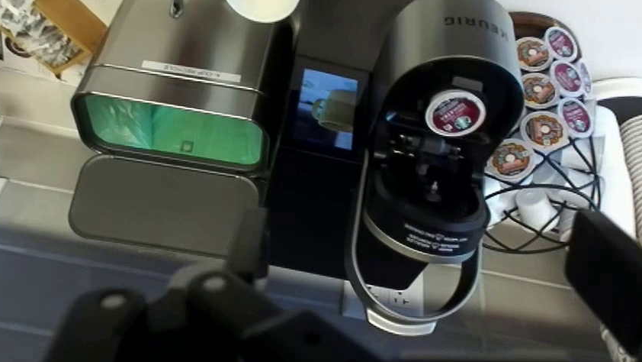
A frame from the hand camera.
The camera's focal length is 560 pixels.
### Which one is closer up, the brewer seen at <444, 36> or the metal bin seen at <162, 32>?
The brewer

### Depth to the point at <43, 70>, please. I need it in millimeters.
880 millimeters

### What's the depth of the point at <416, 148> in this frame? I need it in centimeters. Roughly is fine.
52 centimeters

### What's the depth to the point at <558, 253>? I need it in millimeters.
925 millimeters

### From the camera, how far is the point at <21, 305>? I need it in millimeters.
707 millimeters

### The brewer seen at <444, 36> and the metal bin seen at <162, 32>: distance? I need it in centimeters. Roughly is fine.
40 centimeters

